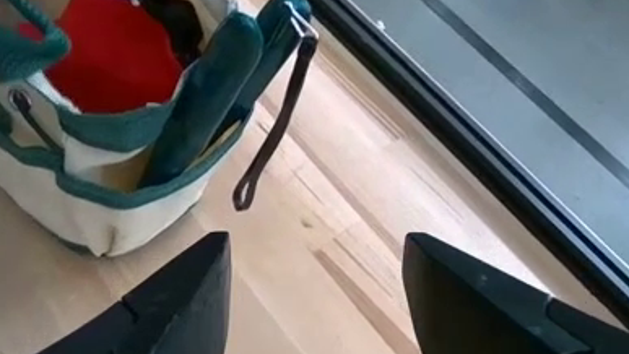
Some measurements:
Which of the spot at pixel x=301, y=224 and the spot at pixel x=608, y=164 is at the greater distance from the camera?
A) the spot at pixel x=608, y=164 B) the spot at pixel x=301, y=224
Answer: A)
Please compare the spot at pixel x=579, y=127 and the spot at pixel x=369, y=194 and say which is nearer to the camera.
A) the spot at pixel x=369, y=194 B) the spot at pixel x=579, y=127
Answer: A)
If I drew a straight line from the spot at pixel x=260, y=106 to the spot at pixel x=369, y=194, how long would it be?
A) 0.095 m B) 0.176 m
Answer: A)
